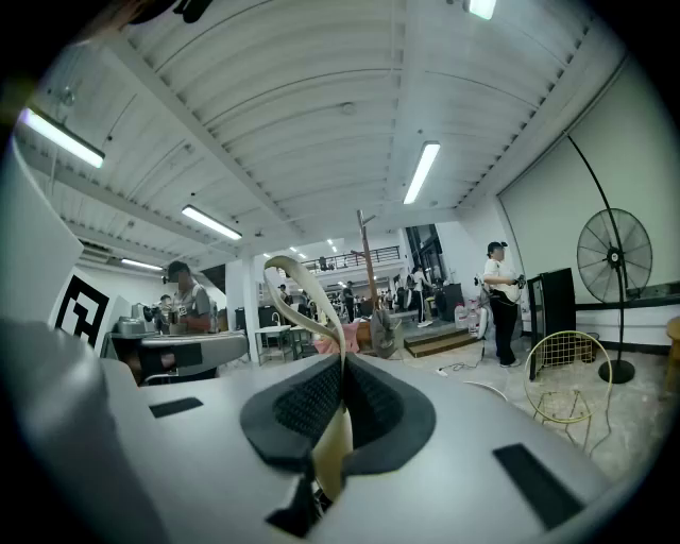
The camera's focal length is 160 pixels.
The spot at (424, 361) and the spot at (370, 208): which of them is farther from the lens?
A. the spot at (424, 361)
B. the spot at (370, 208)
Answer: B
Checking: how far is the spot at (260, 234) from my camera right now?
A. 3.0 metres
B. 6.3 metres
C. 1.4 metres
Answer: A
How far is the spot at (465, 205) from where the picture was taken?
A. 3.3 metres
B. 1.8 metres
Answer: A
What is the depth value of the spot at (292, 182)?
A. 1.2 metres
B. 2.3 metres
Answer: B
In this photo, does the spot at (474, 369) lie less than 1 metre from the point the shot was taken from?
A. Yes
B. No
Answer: B
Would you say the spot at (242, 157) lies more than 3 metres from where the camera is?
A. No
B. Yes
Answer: A
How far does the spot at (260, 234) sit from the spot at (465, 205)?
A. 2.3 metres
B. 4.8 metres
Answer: B
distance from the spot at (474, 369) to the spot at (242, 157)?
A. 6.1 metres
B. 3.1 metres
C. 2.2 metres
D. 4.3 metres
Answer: D
